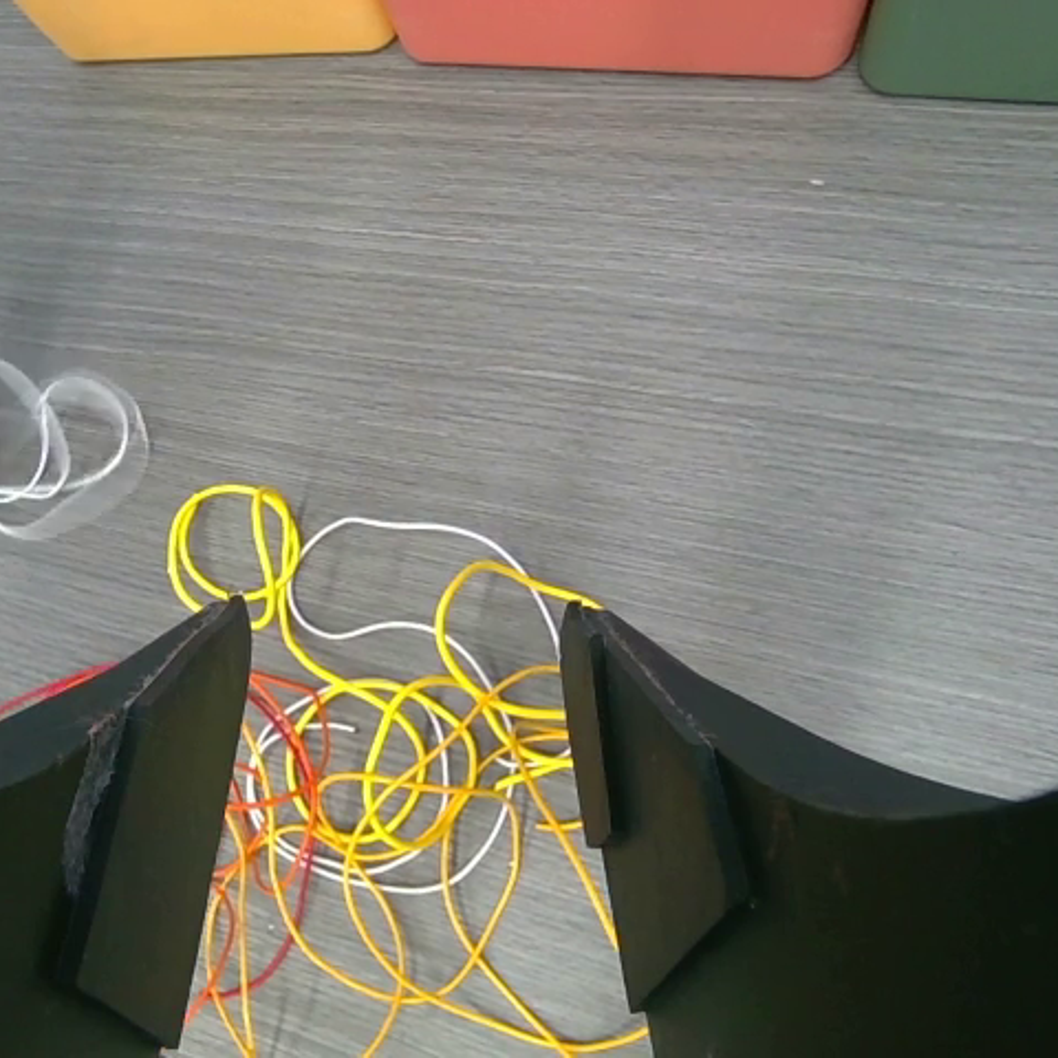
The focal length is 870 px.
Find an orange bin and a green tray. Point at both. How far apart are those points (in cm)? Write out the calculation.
Orange bin: at (759, 38), depth: about 30.4 cm
Green tray: at (959, 49), depth: about 28.0 cm
Offset across the image: about 5.9 cm
Depth offset = 30.4 - 28.0 = 2.4 cm
Distance = sqrt(offset across the image^2 + depth offset^2) = sqrt(5.9^2 + 2.4^2) = 6.4 cm
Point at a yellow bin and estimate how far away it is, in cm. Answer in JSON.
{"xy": [89, 38], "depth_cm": 39.8}
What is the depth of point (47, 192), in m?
0.410
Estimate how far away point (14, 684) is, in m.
0.362
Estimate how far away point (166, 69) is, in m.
0.405
